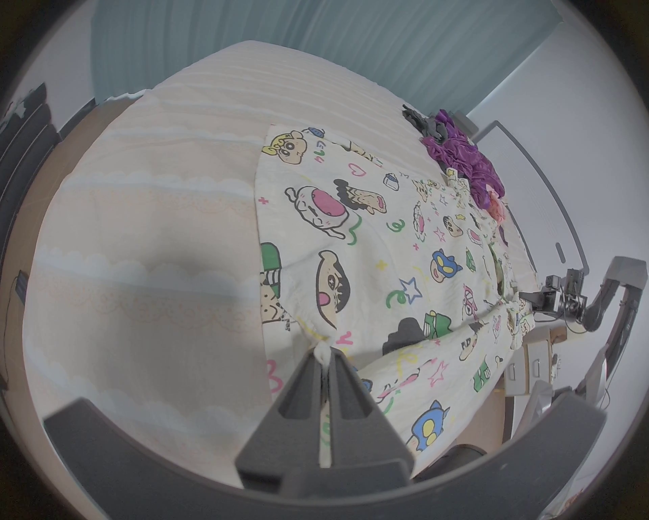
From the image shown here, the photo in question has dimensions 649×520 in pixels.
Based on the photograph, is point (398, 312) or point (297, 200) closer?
point (398, 312)

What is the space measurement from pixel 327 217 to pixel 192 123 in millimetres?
193

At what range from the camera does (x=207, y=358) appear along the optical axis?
7.7 centimetres

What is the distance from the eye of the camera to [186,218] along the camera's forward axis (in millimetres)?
102

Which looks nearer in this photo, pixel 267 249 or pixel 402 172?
pixel 267 249

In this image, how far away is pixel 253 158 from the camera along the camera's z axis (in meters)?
0.146

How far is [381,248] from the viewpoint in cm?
13.4

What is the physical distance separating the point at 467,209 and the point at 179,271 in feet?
1.652

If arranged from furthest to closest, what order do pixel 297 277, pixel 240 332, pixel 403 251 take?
pixel 403 251, pixel 297 277, pixel 240 332

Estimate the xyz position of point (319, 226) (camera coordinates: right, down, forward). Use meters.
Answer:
(-0.003, -0.026, 0.134)

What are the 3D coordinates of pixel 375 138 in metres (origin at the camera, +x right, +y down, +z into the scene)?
(0.094, -0.220, 0.274)

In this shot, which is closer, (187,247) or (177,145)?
(187,247)

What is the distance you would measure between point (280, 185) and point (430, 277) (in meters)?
0.169

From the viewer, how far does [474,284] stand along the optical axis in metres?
0.208

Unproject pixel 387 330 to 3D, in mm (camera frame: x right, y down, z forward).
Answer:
(44, 49, 113)

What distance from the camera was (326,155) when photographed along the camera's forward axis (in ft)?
0.599

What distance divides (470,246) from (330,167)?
28.2cm

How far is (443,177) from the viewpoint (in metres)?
0.366

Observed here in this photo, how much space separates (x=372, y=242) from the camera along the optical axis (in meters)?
0.135

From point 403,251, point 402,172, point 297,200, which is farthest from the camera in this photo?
point 402,172

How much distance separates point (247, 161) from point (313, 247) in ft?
0.341

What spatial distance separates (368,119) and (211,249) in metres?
0.409

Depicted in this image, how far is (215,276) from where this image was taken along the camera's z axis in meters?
0.097
